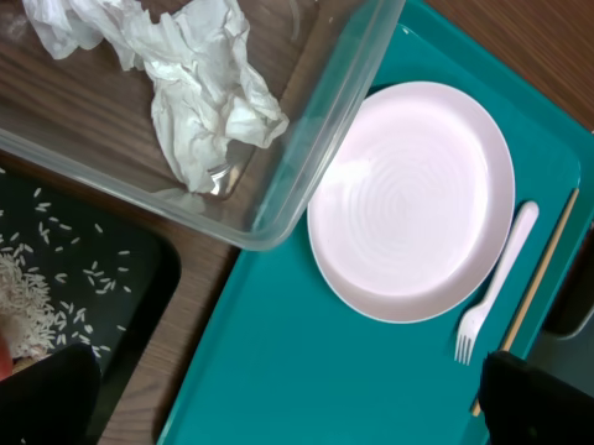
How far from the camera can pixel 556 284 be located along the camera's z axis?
38.7 cm

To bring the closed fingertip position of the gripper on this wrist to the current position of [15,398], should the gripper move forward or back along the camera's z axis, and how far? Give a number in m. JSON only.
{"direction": "back", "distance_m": 0.028}

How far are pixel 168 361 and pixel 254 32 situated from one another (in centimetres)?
23.9

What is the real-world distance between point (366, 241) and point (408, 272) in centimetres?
4.9

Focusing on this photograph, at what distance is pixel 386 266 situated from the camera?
0.329m

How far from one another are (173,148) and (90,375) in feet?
0.605

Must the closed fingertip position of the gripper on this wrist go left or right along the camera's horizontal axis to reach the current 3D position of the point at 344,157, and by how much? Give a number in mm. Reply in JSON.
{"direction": "right", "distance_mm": 38}

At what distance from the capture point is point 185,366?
0.293 metres

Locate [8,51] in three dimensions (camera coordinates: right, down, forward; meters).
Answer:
(-0.167, -0.099, 0.227)

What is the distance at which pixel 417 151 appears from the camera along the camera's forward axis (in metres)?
0.322

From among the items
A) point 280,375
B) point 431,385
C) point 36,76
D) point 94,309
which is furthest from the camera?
point 431,385

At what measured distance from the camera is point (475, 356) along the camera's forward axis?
383 millimetres

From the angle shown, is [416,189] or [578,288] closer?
[416,189]

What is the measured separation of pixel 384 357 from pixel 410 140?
185 mm

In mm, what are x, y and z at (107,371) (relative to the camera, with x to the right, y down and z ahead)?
(-129, 101, 269)

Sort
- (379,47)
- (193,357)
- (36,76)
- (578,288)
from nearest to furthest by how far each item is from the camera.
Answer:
(379,47) < (36,76) < (193,357) < (578,288)

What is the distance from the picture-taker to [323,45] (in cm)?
29.0

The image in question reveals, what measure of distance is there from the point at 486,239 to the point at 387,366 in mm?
139

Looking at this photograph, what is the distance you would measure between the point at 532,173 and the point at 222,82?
29.3 cm

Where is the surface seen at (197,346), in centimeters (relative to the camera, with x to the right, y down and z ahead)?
(-7.3, 9.1, 29.3)

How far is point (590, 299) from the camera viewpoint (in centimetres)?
38.9

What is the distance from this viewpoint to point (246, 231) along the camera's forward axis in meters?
0.204

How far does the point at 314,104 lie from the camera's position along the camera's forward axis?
0.802 feet

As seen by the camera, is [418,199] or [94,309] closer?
[94,309]

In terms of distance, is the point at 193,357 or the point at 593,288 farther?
the point at 593,288

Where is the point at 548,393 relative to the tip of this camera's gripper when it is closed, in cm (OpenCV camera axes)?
(4.8, -0.3, -2.2)

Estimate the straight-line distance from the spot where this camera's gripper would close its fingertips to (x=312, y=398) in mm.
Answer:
262
